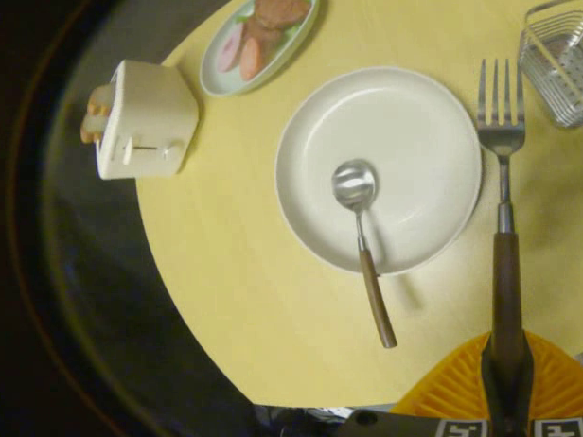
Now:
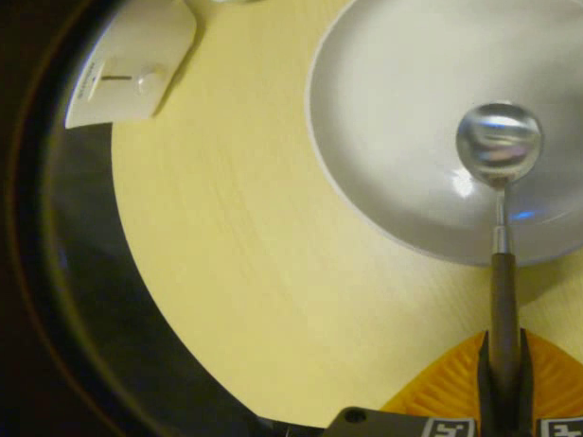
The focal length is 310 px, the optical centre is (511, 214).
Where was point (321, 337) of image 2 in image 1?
[293, 326]
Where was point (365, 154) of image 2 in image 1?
[309, 213]
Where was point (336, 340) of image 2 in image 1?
[302, 328]
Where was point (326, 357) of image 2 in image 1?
[297, 340]
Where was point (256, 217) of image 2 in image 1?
[253, 248]
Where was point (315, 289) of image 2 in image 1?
[289, 293]
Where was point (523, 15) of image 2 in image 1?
[389, 117]
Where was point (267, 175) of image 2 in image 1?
[259, 222]
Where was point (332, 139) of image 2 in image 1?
[290, 205]
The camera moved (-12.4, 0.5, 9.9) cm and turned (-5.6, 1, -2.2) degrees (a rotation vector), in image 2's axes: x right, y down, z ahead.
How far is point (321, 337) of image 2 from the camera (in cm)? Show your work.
Same point in image 1: (293, 326)
Lens distortion: too large to triangulate
Estimated depth: about 19.4 cm
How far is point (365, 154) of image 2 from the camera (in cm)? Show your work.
Same point in image 1: (309, 213)
Lens distortion: too large to triangulate
Estimated depth: about 16.2 cm
